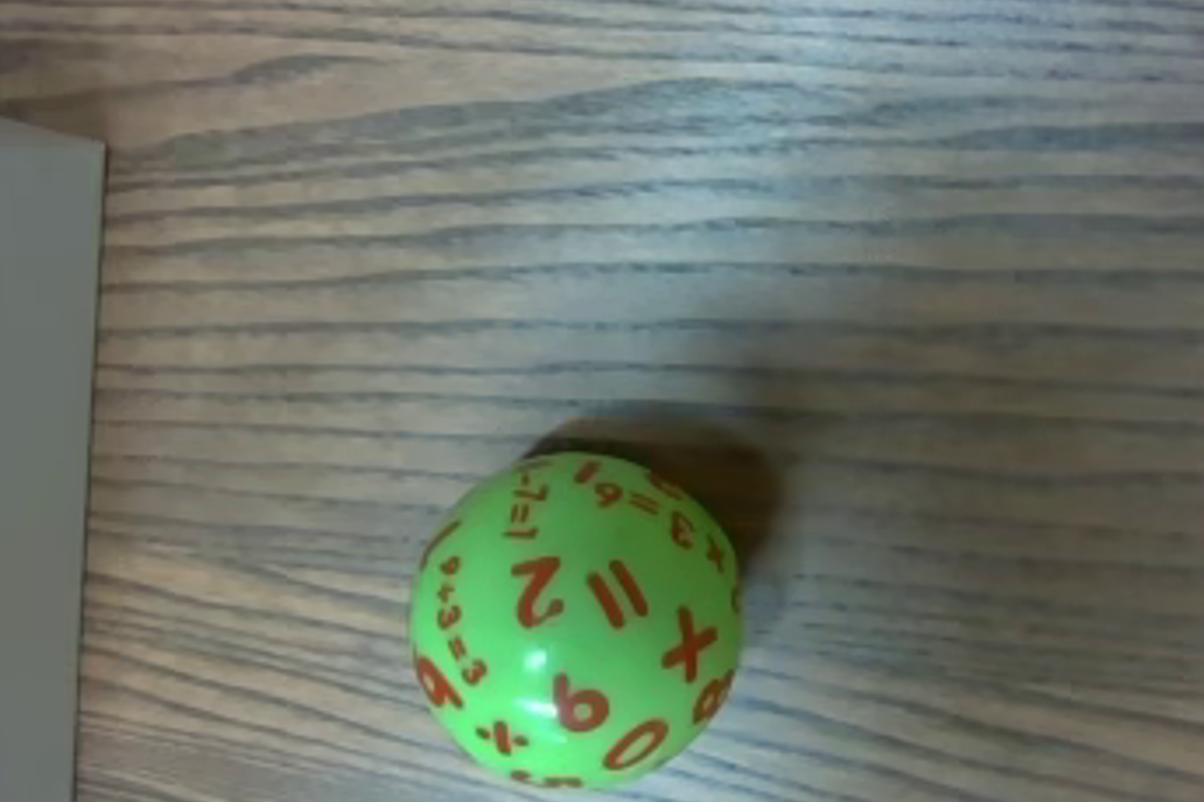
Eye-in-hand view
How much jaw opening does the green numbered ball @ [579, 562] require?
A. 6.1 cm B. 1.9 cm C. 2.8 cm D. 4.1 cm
A

